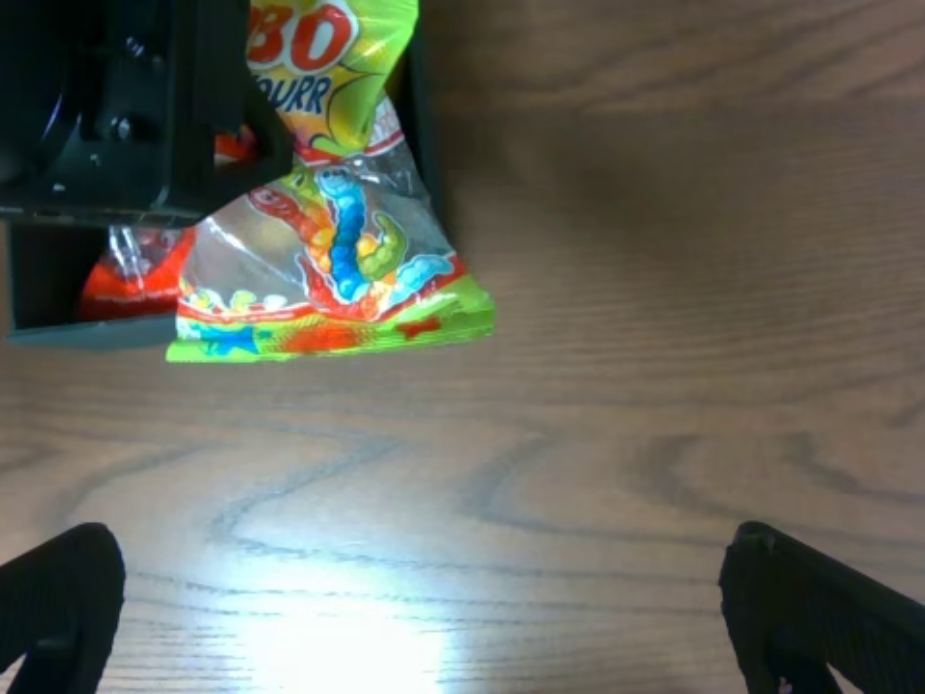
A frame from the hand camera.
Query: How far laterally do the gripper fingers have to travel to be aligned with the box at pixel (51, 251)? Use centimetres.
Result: 18.2 centimetres to the left.
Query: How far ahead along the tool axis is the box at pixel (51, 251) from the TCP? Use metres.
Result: About 0.225 metres.
